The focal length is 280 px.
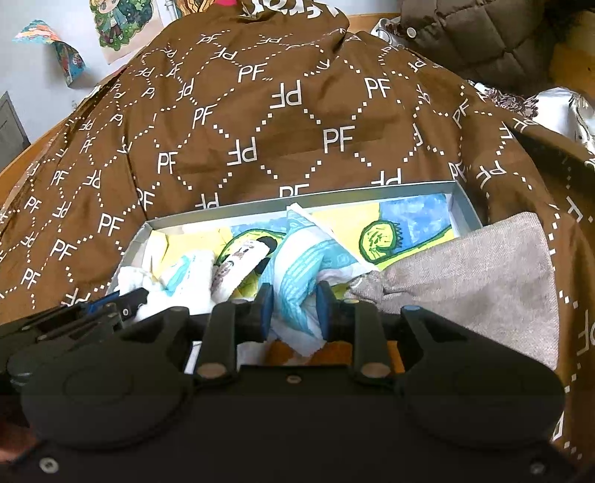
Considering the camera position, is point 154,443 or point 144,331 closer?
point 154,443

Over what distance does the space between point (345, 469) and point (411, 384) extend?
0.02m

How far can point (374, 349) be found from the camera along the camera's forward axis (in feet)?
0.23

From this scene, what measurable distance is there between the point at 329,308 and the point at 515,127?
352mm

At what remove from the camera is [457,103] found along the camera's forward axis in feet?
1.01

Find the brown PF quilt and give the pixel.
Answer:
(282, 111)

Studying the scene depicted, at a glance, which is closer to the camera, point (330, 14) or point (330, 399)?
point (330, 399)

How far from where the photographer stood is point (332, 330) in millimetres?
98

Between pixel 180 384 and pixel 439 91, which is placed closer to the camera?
pixel 180 384

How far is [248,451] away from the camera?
0.112ft

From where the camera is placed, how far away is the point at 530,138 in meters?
0.25

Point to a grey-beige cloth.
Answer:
(475, 275)

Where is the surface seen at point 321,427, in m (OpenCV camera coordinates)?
(0.004, 0.034, 0.040)

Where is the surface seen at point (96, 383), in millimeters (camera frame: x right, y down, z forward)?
(-45, 33, 41)

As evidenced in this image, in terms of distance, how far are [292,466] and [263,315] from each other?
7.4 cm

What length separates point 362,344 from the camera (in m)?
0.07

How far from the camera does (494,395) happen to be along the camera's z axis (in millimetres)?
40

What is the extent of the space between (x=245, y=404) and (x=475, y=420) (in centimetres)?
4.5

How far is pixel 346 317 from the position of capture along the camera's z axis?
0.324 feet

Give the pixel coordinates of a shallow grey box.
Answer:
[305,198]
